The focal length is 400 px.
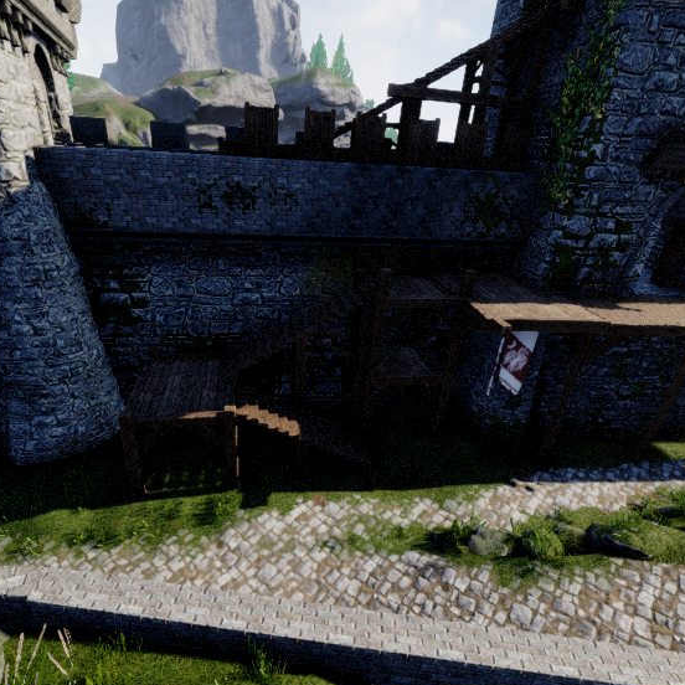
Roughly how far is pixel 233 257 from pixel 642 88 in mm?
14485

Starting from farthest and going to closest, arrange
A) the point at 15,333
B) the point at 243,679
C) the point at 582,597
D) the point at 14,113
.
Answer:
the point at 15,333 > the point at 14,113 > the point at 582,597 > the point at 243,679

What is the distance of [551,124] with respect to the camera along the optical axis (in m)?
15.3

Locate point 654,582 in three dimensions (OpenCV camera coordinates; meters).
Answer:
(7.31, 5.64, 9.88)

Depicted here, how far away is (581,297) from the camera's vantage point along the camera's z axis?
612 inches

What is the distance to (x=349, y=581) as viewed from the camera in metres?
10.7

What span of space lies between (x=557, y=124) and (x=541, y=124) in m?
1.35

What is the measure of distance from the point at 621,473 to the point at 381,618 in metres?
13.9

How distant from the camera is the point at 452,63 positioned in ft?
48.3

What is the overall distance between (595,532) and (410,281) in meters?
9.68

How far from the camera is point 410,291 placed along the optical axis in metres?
14.5

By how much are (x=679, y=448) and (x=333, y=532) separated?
1522cm

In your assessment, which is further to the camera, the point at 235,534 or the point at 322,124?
the point at 322,124

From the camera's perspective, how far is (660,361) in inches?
673

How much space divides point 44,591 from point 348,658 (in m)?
4.50

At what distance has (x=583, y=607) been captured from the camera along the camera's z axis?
31.2 feet

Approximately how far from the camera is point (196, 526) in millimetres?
11960

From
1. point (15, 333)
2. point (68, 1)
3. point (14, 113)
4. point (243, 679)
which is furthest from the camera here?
point (68, 1)

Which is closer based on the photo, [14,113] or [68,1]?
[14,113]

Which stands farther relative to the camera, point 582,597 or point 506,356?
point 506,356

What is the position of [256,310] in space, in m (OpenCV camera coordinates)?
(-3.61, -1.34, 16.22)

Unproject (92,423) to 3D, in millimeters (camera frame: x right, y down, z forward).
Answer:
(-9113, 2930, 13985)

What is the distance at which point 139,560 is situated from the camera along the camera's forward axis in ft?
35.7
